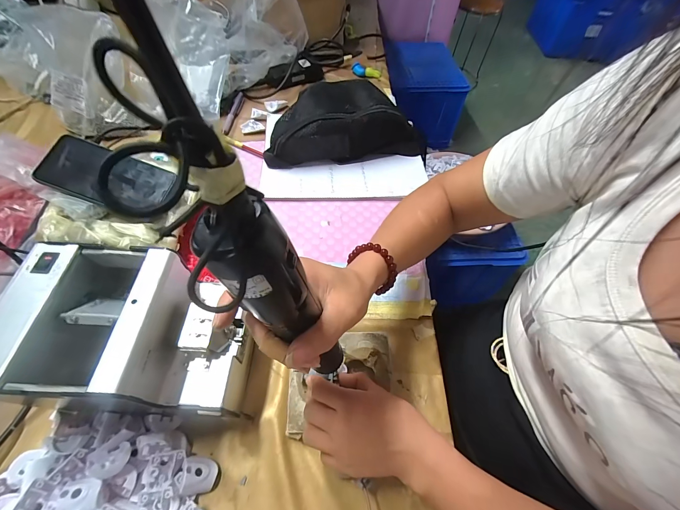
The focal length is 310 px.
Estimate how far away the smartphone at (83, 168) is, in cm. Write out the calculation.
Edge pixels: (38, 164), (172, 193)
Real size parallel to the image plane ≈ 18.1 cm
Size in the image = √((172 − 38)² + (193 − 164)²) = 137 px
Depth = focal length × real size / size in the image = 310 × 18.1 / 137 = 41.0 cm
